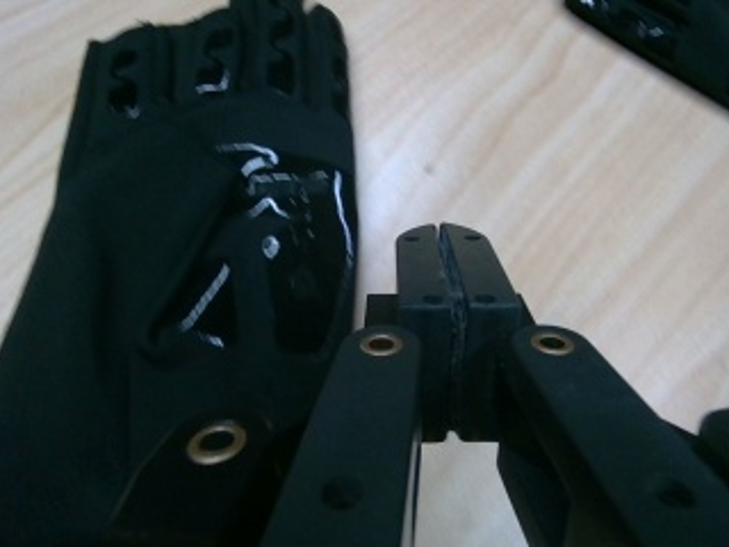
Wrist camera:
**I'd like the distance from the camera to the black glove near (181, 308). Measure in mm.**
147 mm

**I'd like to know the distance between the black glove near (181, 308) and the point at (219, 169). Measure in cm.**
5.0 cm

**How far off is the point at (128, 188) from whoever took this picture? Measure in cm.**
16.9 cm

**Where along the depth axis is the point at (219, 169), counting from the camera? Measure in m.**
0.168 m

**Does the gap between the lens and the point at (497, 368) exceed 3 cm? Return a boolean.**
true

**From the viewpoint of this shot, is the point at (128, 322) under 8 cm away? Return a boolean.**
false

